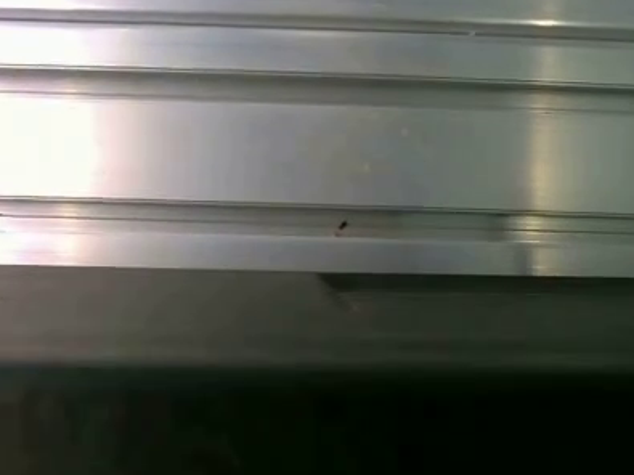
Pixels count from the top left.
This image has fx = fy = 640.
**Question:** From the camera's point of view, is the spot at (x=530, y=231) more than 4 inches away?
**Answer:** yep

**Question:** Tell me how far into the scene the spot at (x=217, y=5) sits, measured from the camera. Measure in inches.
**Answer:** 7.6 inches

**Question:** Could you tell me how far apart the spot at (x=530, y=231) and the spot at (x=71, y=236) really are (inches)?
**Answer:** 5.9 inches

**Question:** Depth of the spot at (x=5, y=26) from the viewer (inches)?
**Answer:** 7.5 inches

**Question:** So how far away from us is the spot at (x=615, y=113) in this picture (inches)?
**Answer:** 8.0 inches

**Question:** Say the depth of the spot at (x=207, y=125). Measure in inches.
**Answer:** 7.9 inches

